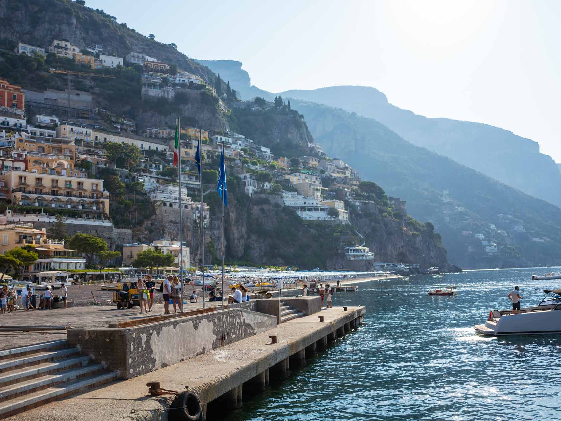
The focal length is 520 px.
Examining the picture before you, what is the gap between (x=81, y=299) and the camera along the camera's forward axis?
39.6 m

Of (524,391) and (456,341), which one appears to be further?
(456,341)

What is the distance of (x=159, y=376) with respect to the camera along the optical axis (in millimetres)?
12289

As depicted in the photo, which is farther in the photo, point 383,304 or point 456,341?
point 383,304

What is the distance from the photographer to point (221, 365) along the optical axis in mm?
13860

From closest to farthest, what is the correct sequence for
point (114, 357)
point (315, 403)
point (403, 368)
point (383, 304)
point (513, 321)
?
point (114, 357)
point (315, 403)
point (403, 368)
point (513, 321)
point (383, 304)

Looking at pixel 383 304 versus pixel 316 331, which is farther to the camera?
pixel 383 304

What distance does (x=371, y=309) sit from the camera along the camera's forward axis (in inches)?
1914

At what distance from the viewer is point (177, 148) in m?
24.3

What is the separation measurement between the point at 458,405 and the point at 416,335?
15202mm

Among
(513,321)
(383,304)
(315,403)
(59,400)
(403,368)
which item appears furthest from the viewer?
(383,304)

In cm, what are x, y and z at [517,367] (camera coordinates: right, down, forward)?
(859, 567, 1876)

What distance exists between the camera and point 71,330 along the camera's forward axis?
1207 cm

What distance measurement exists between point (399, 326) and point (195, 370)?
2364 centimetres

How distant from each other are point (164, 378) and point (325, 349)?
14.0m

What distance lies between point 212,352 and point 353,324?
19.2 meters

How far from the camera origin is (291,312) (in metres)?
29.0

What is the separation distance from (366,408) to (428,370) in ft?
19.4

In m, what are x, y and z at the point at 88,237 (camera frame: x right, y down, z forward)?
(-27.89, 3.95, 76.73)

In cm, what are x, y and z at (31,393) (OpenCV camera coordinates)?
(-455, 335, 966)

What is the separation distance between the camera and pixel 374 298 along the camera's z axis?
63453 millimetres

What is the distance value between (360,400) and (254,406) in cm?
303

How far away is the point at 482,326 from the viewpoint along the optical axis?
27479 mm
